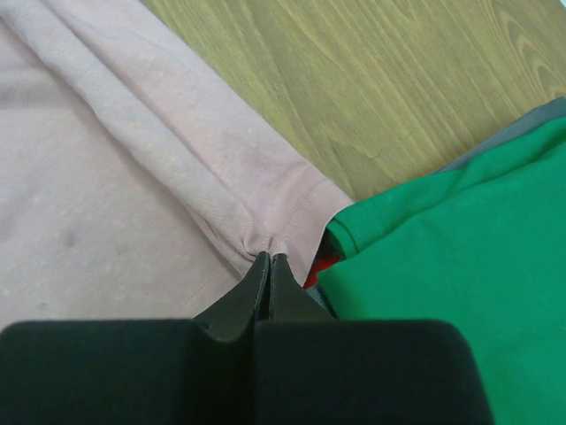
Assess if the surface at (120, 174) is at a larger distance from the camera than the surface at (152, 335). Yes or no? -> Yes.
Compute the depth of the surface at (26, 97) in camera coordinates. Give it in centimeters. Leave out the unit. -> 17.6
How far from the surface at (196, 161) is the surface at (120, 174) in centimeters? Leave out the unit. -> 4.1
